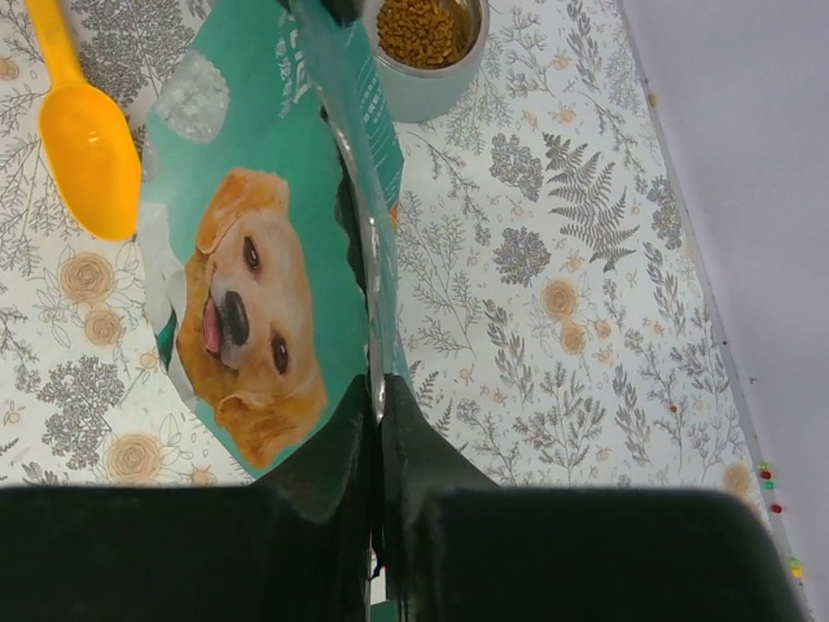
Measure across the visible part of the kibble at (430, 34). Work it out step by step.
Real size ~ 8.3 cm
Opposite edges: (378, 34), (468, 34)
Size in the image = 468 - 378 = 90 px
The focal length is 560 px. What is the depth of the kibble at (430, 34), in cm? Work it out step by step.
Depth = focal length * real size / size in the image = 560 * 8.3 / 90 = 51.6 cm
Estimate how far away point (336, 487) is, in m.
0.076
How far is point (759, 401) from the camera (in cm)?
62.6
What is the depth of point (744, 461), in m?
0.615
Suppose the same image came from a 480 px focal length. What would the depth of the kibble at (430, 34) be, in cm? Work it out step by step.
Depth = focal length * real size / size in the image = 480 * 8.3 / 90 = 44.3 cm
